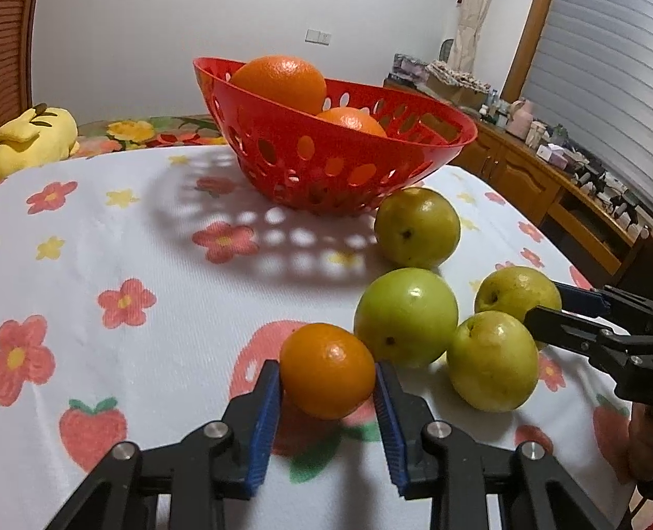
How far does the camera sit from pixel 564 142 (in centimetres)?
128.8

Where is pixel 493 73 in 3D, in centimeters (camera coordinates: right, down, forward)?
(110.3, -131.0, 163.7)

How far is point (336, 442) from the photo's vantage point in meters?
0.121

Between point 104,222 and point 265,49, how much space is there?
2.000 metres

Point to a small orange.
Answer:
(326, 370)

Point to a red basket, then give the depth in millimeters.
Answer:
(334,161), 184 millimeters

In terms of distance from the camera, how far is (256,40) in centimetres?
159.5

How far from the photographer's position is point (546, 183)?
1140 mm

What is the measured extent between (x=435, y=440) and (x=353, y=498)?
62mm

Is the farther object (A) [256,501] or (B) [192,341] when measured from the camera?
(B) [192,341]

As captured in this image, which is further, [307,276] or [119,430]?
[307,276]

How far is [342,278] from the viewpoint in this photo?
20.4 centimetres

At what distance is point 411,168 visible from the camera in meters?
0.195

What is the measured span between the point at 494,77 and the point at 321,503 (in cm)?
234.6

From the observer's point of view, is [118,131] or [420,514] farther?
[118,131]

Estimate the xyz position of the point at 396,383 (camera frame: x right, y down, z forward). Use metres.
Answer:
(0.023, 0.039, 0.100)

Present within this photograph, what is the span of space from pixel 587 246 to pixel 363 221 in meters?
1.271

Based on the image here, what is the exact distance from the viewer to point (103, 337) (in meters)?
0.128

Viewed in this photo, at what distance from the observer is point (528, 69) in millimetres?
1449
